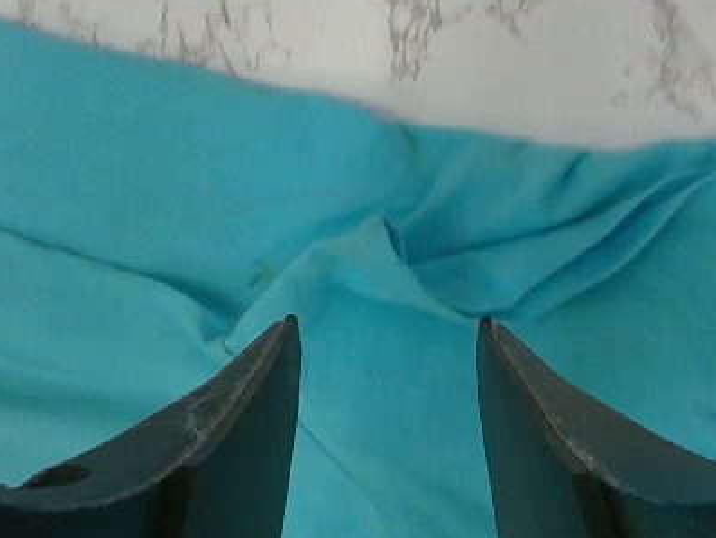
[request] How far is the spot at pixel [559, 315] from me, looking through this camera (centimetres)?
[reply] The spot at pixel [559, 315] sits about 25.4 cm away.
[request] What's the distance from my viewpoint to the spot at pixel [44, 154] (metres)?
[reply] Estimated at 0.314 m.
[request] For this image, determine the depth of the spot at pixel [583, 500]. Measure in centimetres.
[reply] 6.6 cm or so.
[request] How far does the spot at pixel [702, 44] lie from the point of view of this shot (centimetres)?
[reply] The spot at pixel [702, 44] sits about 26.1 cm away.
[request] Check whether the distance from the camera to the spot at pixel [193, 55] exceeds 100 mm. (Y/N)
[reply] Y.
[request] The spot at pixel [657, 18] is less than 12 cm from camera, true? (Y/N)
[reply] N.
